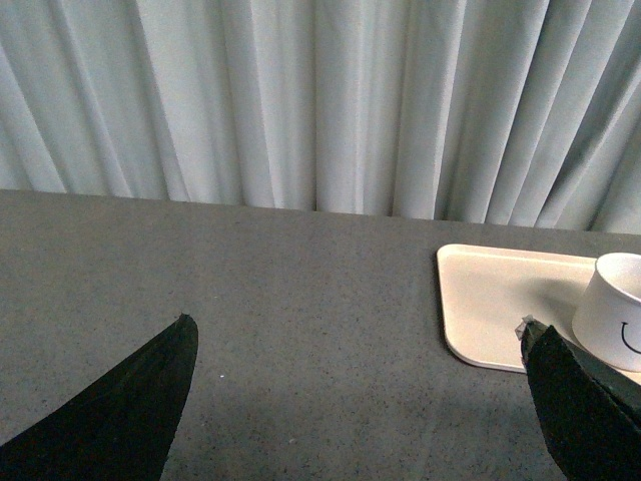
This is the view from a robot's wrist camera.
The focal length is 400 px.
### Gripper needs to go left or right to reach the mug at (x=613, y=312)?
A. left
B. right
B. right

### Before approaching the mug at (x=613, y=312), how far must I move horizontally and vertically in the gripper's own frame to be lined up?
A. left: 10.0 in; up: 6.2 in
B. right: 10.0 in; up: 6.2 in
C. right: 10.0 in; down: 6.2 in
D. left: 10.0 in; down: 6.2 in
C. right: 10.0 in; down: 6.2 in

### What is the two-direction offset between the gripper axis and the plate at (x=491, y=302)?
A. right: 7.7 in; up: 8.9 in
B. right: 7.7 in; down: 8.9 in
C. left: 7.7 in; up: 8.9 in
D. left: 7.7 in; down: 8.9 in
B. right: 7.7 in; down: 8.9 in

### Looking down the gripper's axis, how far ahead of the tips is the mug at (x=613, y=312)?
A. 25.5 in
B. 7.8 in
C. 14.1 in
B. 7.8 in

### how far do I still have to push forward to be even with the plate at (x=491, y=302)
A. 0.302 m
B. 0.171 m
A. 0.302 m

